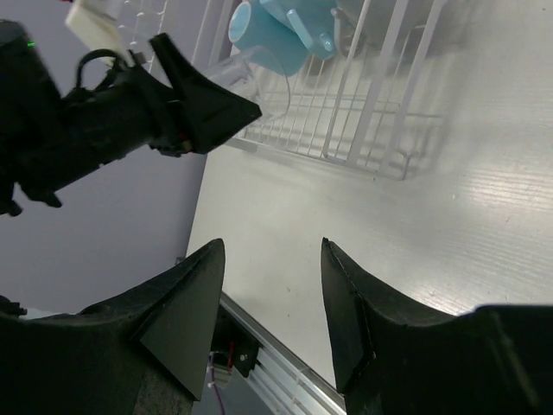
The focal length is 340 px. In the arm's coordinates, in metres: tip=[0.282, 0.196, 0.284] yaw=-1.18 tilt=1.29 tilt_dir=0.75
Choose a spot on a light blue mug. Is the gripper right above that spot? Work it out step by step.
Light blue mug: at (252, 28)
Where the gripper would land: (505, 270)
Error right in the image ≈ -0.213 m
Error up in the image ≈ 0.329 m
Image right, in the arm's axes = (cos(yaw), sin(yaw)) = (cos(-1.18), sin(-1.18)) = (0.381, -0.925)
Image up, in the arm's axes = (-sin(yaw), cos(yaw)) = (0.925, 0.381)
Move = error right * image right + error up * image up = -0.213 * (0.381, -0.925) + 0.329 * (0.925, 0.381) = (0.223, 0.322) m
Goal = tip + move = (0.282, 0.196) + (0.223, 0.322) = (0.505, 0.518) m
Length of the move = sqrt(0.223^2 + 0.322^2) = 0.392 m
Lined up (within 0.02 m)? 0.392 >= 0.02, so no
